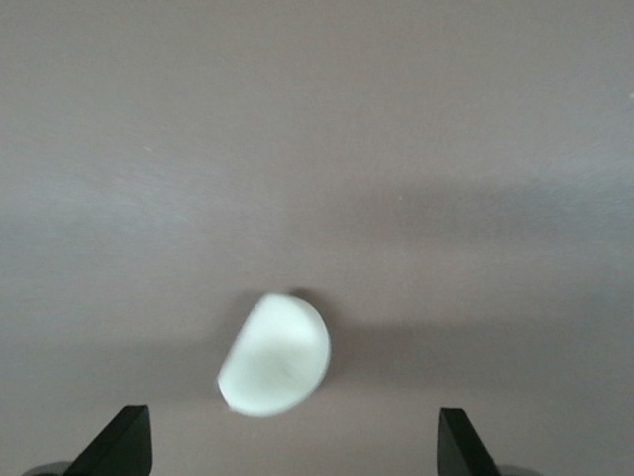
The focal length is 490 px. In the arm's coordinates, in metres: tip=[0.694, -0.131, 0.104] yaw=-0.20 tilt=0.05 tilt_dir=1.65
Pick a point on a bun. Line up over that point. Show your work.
Bun: at (275, 354)
Spot straight below the gripper: (307, 363)
Gap right in the picture ≈ -0.016 m
Gap up in the picture ≈ 0.006 m
Picture right, in the arm's axes = (cos(yaw), sin(yaw)) = (cos(-0.20), sin(-0.20)) = (0.980, -0.199)
Picture up, in the arm's axes = (-sin(yaw), cos(yaw)) = (0.199, 0.980)
Move = gap right × picture right + gap up × picture up = -0.016 × (0.980, -0.199) + 0.006 × (0.199, 0.980) = (-0.014, 0.009) m
Target = tip + move = (0.694, -0.131) + (-0.014, 0.009) = (0.680, -0.122) m
Length of the move = √((-0.014)² + 0.009²) = 0.017 m
Lined up before moving (within 0.02 m)? 0.017 < 0.02, so yes
